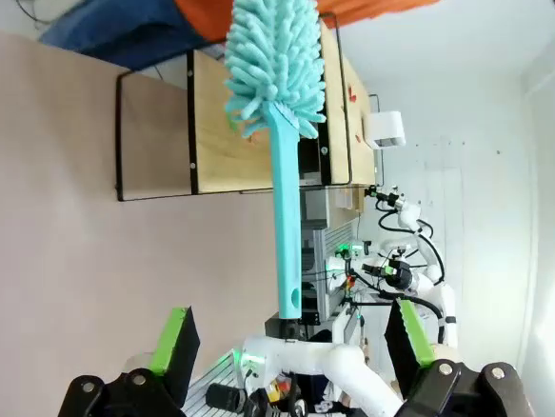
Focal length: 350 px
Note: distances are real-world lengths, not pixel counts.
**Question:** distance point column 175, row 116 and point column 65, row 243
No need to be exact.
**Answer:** Estimated: 34cm.

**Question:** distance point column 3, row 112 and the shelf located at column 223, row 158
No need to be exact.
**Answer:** Estimated: 32cm.

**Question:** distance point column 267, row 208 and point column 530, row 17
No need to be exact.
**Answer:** Estimated: 231cm.

